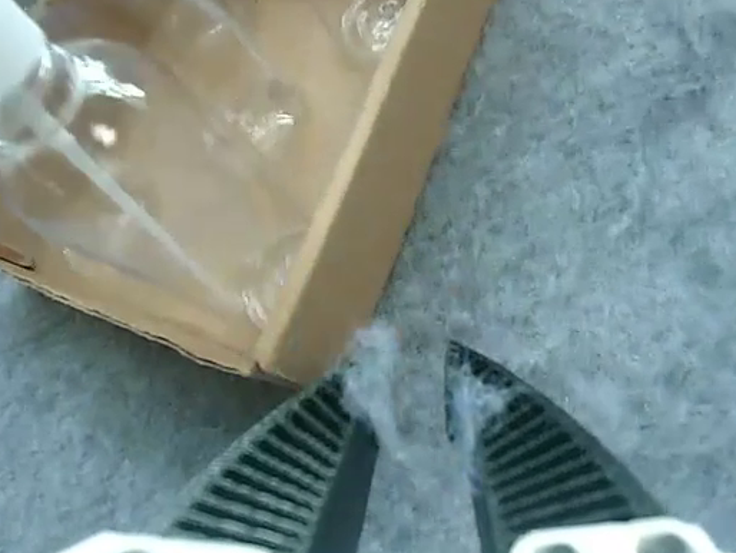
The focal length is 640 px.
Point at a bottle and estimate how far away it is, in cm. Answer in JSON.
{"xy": [113, 162], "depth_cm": 24.3}
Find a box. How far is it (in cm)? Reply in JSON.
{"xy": [358, 168], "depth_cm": 15.8}
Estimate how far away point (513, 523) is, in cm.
9.2
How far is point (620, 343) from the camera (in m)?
0.161
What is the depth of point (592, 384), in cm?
15.9
